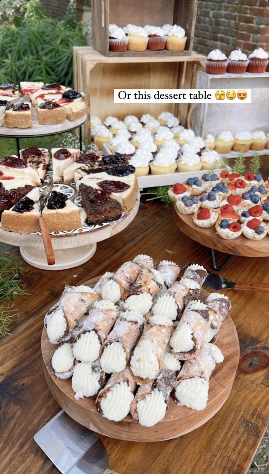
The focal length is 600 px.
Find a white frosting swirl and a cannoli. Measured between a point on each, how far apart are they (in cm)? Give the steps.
White frosting swirl: pixel (117, 402), depth ≈ 95.7 cm
Cannoli: pixel (151, 349), depth ≈ 97.7 cm
Offset in the image plane ≈ 9.6 cm
Depth offset = 97.7 - 95.7 = 2.0 cm
Total distance = sqrt(offset in the image plane^2 + depth offset^2) = sqrt(9.6^2 + 2.0^2) = 9.8 cm
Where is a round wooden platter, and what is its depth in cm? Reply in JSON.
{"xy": [173, 413], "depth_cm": 98.0}
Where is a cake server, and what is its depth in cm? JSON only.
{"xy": [44, 223], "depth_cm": 129.8}
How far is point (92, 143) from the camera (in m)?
2.034
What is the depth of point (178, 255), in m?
1.560
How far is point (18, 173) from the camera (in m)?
1.516
